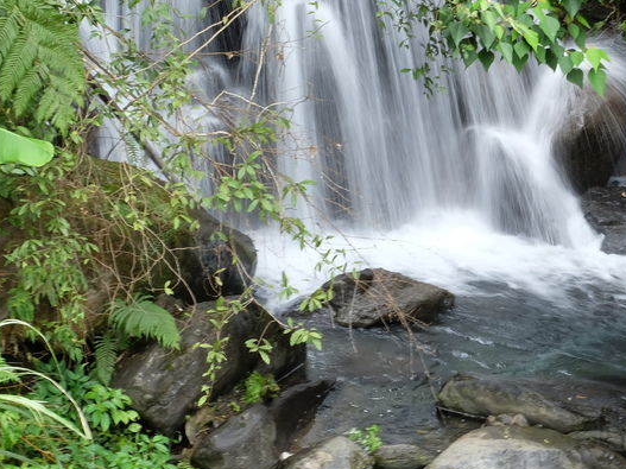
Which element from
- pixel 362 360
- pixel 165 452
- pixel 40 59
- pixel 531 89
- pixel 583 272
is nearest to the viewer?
pixel 40 59

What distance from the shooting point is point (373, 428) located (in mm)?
6093

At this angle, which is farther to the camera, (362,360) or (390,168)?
(390,168)

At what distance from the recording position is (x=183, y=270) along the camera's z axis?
6525 mm

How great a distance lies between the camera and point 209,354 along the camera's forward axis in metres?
5.35

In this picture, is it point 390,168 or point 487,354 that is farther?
point 390,168

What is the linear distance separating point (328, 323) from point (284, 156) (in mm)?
2384

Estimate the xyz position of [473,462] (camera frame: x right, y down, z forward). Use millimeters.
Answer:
(921, 1301, 5404)

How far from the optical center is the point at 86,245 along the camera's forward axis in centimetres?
552

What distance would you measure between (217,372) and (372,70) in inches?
182

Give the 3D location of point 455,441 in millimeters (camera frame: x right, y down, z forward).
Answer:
(882, 1269, 5815)

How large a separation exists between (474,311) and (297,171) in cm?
241

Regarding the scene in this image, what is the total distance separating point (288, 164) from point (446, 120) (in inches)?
76.6

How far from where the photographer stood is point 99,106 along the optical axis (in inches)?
212

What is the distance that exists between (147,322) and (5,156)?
1848 millimetres

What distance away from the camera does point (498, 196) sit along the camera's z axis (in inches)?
384

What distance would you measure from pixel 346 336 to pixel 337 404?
0.96 m

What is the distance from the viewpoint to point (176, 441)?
234 inches

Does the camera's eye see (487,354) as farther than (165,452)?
Yes

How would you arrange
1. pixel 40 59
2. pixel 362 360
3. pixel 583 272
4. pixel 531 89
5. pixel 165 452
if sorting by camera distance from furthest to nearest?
pixel 531 89, pixel 583 272, pixel 362 360, pixel 165 452, pixel 40 59

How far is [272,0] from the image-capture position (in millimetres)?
6064

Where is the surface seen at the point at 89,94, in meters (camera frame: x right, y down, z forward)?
(-1.34, -0.84, 5.61)

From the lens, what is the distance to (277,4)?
225 inches
